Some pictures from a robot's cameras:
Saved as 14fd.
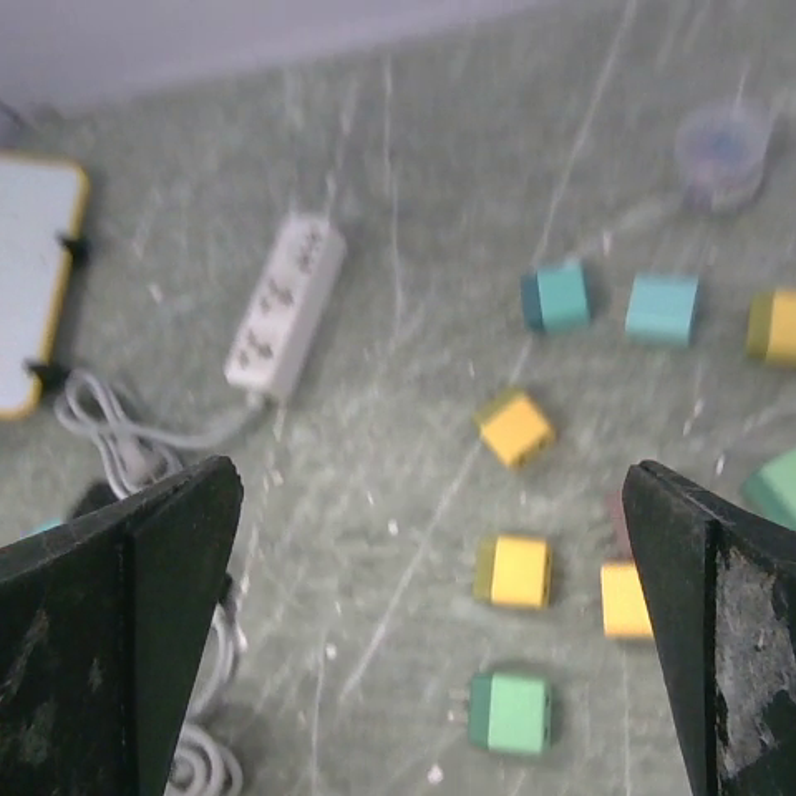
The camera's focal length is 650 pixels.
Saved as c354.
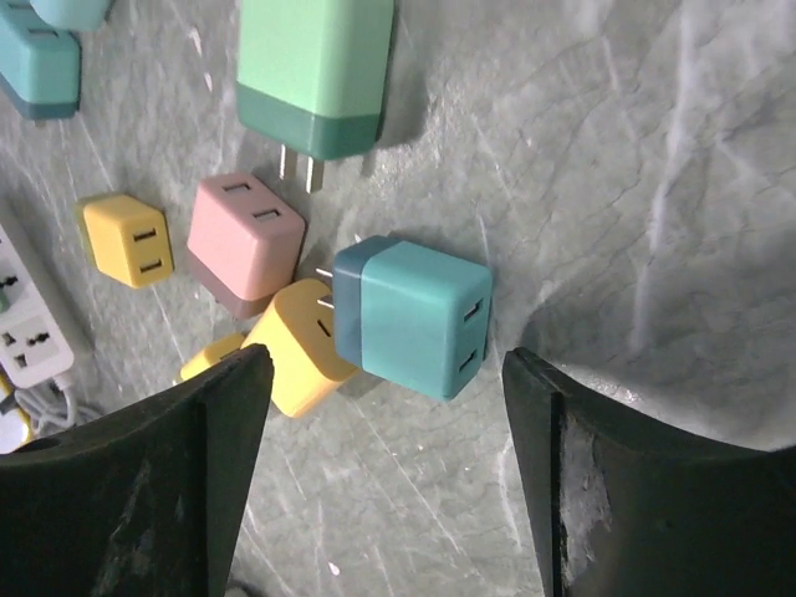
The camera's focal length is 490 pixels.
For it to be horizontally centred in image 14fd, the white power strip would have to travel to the right.
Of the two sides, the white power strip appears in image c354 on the left.
